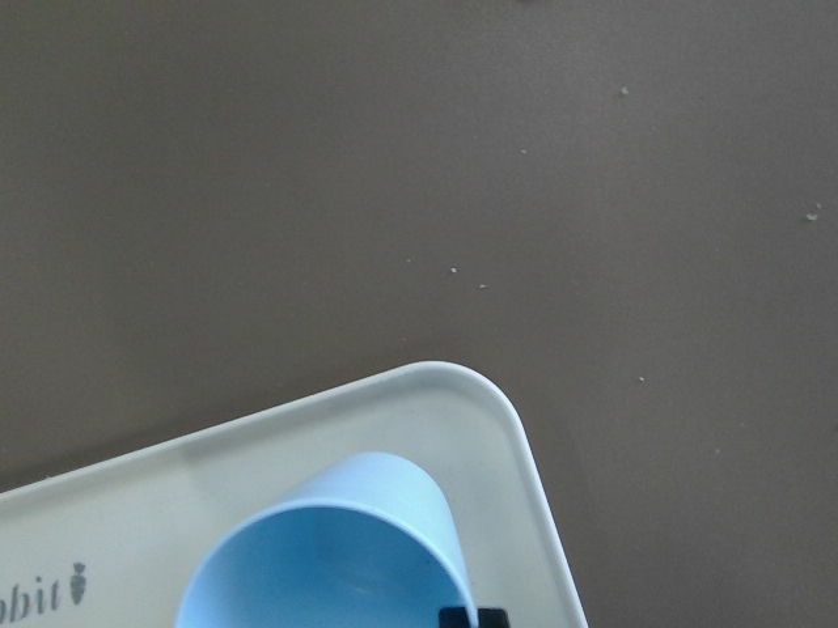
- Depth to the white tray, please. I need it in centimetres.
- Estimated at 25.0 cm.
